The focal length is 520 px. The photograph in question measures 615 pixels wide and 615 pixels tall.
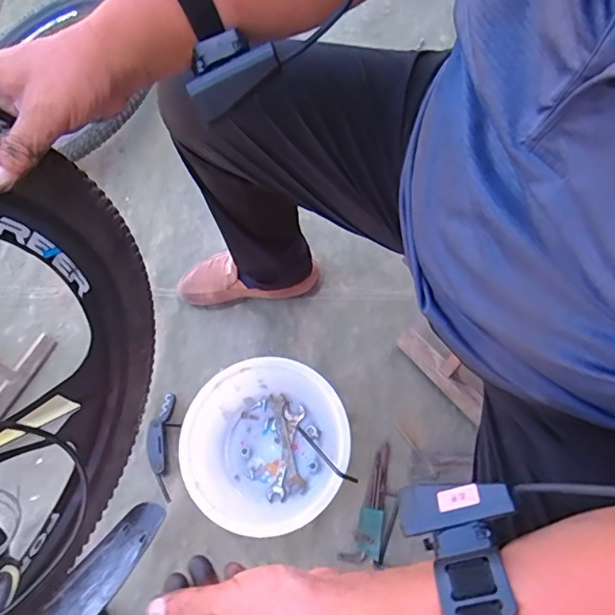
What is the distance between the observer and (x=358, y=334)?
2.914ft

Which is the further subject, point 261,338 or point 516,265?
point 261,338

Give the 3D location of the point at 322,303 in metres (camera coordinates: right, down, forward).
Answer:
(0.026, -0.006, 0.917)

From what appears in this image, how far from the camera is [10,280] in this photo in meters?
1.049

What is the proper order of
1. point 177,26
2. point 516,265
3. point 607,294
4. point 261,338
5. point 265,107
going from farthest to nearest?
1. point 261,338
2. point 265,107
3. point 177,26
4. point 516,265
5. point 607,294

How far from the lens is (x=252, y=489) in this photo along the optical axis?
2.626ft

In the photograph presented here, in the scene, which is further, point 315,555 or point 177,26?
point 315,555

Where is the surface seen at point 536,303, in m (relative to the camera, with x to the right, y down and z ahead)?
(0.128, -0.002, 0.290)

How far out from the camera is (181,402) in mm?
886

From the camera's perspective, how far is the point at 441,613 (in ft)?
0.855

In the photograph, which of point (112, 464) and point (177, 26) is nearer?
point (177, 26)

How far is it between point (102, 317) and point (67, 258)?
0.080 m

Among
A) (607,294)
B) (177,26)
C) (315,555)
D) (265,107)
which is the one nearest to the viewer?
(607,294)

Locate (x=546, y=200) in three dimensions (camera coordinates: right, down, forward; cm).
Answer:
(11.1, -5.0, 24.1)

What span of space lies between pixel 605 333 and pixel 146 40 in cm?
33.5

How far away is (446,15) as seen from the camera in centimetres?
107.8

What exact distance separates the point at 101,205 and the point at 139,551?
0.517 meters

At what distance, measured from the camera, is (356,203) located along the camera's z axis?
51.9cm

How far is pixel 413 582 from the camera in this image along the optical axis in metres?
0.279

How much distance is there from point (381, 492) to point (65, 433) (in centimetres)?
45.9

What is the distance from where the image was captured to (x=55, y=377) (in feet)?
3.098

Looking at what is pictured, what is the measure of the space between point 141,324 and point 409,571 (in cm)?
37.7

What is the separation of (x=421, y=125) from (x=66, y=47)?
9.56 inches
